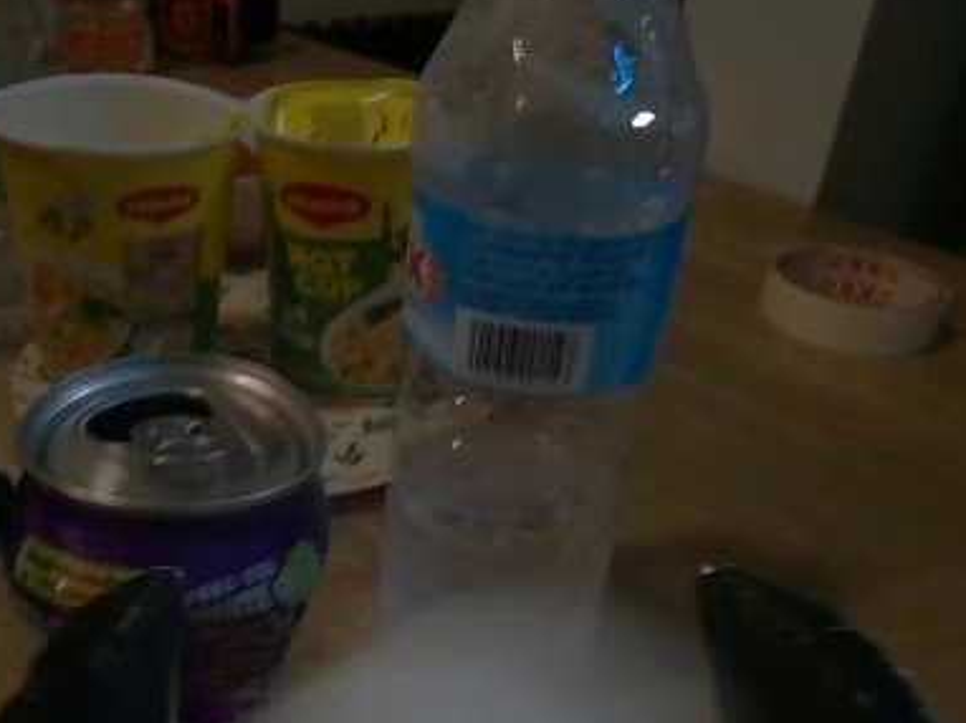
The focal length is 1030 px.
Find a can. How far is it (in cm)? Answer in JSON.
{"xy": [170, 522], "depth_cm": 15.9}
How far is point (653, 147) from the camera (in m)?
0.20
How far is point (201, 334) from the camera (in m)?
0.36
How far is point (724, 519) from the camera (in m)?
0.35
